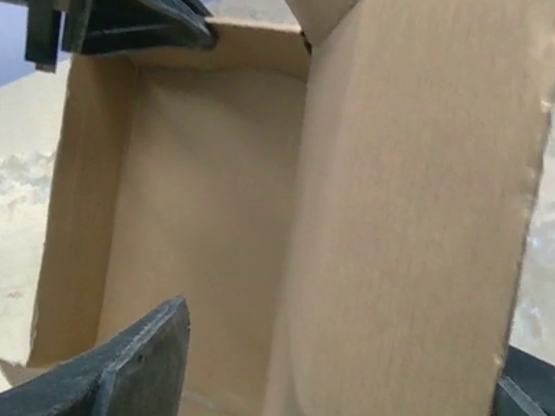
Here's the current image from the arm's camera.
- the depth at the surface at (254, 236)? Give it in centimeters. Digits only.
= 41.0
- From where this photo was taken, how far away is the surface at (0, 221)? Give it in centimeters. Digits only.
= 61.0
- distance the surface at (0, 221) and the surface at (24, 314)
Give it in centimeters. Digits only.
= 12.7
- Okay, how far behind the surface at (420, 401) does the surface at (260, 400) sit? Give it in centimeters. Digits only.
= 33.0
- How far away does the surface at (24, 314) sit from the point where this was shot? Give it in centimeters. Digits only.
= 52.9
